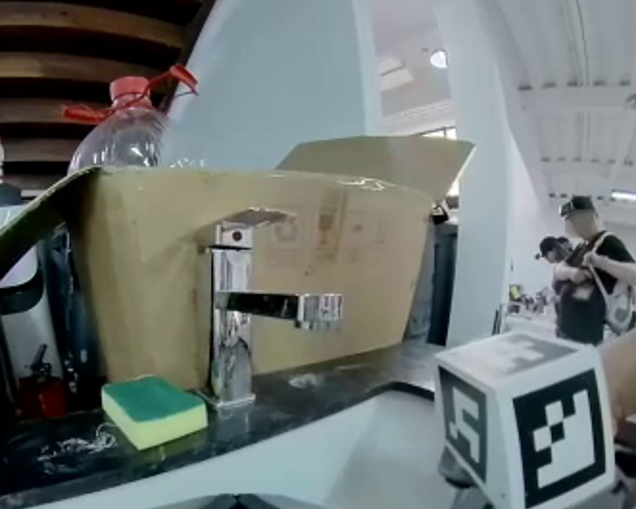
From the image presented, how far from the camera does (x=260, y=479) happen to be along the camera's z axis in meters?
0.199

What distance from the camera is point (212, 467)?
169 mm

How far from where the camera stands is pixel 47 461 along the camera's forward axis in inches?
3.96

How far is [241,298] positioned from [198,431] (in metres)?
0.112

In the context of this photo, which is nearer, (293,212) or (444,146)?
(293,212)

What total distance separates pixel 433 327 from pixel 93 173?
156.5 centimetres

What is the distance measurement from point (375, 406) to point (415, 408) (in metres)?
0.051

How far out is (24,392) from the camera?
43.6cm

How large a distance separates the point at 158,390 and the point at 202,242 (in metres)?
0.142

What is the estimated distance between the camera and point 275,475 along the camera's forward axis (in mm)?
211

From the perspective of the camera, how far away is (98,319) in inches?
10.57

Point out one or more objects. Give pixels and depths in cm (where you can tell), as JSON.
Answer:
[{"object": "green sponge", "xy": [152, 412], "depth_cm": 16.4}, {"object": "tap", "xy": [231, 319]}, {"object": "cardboard box", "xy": [260, 252], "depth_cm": 32.2}]

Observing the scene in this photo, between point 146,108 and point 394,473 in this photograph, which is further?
point 146,108

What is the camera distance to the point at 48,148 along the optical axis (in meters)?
1.362

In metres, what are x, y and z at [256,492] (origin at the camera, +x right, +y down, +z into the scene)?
(-0.042, 0.205, 0.193)

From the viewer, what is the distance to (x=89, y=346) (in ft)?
2.929

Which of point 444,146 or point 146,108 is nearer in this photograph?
point 146,108

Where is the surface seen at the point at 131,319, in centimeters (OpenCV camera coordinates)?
(-18.2, 5.7, 24.2)
